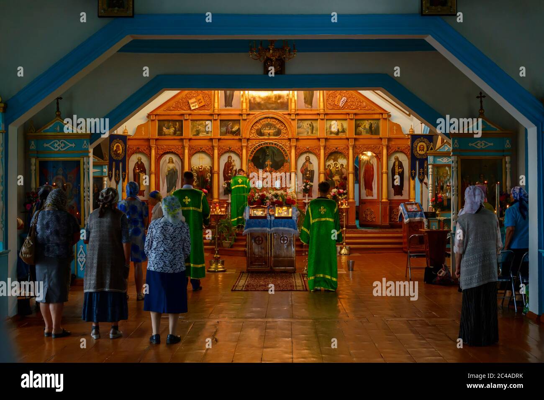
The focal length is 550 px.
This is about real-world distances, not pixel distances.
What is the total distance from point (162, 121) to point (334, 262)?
39.9 feet

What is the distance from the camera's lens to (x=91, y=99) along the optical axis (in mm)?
9570

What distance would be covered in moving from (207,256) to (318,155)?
6.42 m

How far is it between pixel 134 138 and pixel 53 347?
46.9 feet

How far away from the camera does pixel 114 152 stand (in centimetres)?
1551

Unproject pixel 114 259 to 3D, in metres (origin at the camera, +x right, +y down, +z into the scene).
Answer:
(-1.59, 0.61, 5.56)

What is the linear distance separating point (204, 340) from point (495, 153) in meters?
5.91

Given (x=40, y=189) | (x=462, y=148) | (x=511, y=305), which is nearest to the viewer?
(x=40, y=189)

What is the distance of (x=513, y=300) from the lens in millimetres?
7176

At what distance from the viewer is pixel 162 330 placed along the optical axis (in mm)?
6055

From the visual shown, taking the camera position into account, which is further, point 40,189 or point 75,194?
point 75,194

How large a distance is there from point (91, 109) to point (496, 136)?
6858 millimetres

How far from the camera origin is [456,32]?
6.59m

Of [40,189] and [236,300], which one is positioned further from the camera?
[236,300]

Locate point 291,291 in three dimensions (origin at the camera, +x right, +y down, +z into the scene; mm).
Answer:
(300, 1442, 8641)

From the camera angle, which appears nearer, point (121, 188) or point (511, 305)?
point (511, 305)

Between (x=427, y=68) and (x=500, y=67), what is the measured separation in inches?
123

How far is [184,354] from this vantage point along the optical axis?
5.12m

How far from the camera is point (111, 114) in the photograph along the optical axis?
31.5 ft

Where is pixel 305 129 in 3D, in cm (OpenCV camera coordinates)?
(118, -247, 1917)

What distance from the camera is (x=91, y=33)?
671 centimetres

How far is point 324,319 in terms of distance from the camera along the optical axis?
6613mm
